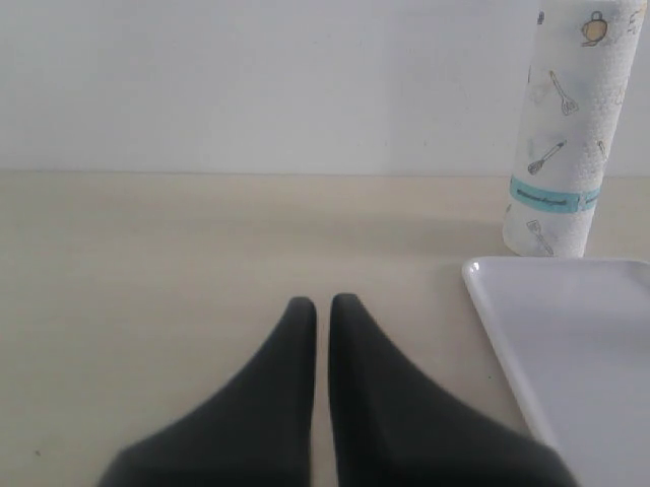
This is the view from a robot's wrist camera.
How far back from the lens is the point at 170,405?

35 cm from the camera.

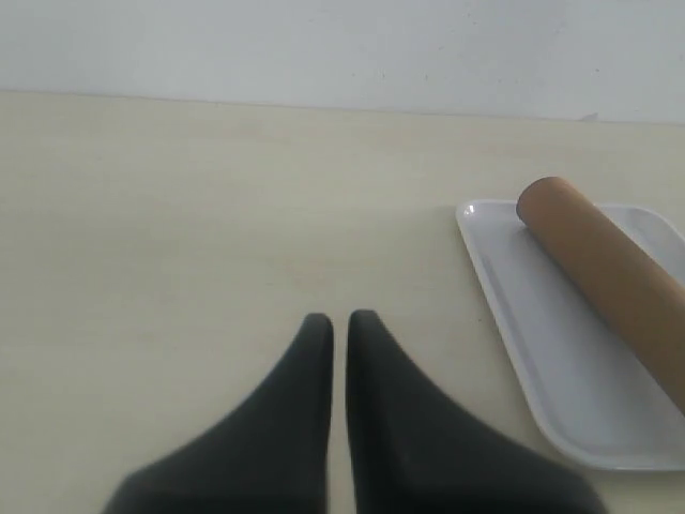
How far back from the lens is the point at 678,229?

49 cm from the camera.

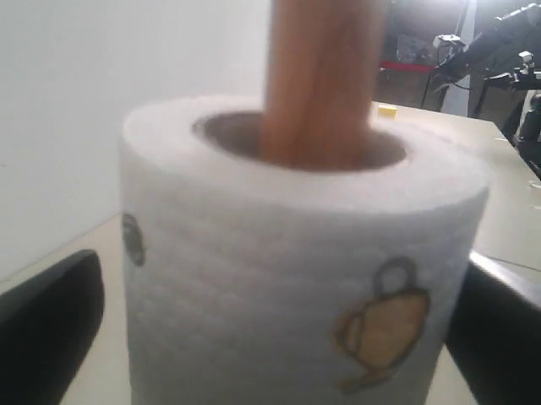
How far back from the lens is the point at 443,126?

151 cm from the camera.

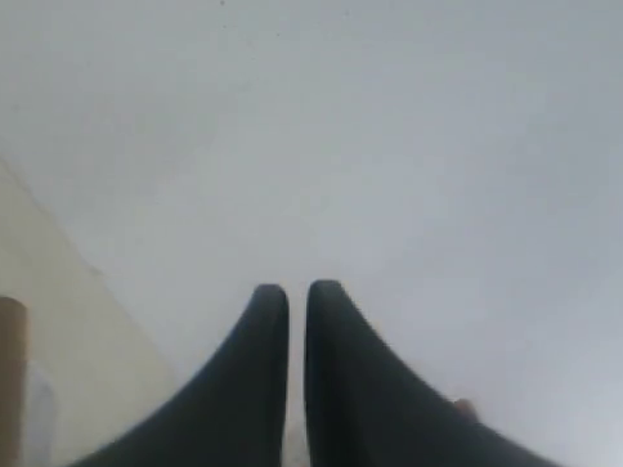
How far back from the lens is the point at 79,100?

64 cm from the camera.

